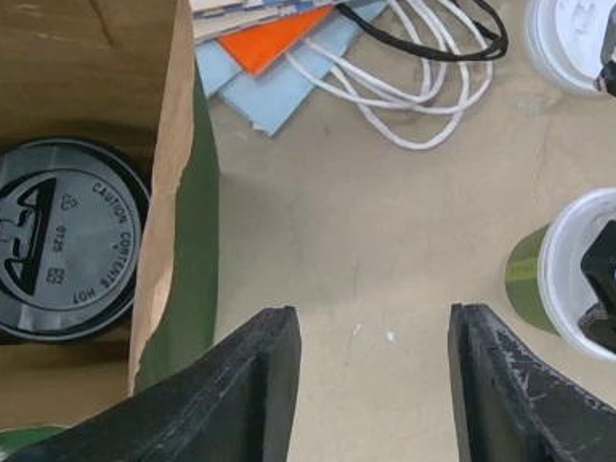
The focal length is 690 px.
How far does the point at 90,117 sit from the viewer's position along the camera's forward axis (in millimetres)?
305

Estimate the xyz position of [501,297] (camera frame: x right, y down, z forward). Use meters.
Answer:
(0.127, 0.044, 0.441)

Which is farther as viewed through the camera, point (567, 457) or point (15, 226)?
point (15, 226)

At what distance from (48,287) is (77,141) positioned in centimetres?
6.1

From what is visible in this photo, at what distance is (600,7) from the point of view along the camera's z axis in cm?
43.6

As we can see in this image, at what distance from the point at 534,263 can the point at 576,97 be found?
0.485 ft

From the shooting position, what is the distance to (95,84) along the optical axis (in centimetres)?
26.3

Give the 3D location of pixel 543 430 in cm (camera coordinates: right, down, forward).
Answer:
(2.7, 2.3, 7.8)

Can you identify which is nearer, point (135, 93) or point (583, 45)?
point (135, 93)

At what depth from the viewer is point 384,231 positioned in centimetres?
44.1

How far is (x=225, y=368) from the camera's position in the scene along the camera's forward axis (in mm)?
107

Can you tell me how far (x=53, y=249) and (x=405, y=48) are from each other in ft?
0.777

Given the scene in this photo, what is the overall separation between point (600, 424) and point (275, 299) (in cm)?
35.8

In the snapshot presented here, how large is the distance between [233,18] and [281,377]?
0.330m

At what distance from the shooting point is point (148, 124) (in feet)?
1.001

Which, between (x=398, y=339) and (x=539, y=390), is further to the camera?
(x=398, y=339)

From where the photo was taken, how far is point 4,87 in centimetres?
28.3

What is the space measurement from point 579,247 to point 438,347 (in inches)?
5.38

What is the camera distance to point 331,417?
0.427m

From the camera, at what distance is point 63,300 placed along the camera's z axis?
0.297 m

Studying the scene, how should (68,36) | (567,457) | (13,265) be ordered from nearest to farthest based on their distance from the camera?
(567,457), (68,36), (13,265)

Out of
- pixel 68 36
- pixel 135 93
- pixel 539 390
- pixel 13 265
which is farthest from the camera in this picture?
pixel 13 265

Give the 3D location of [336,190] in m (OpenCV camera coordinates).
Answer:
(0.019, -0.026, 0.442)
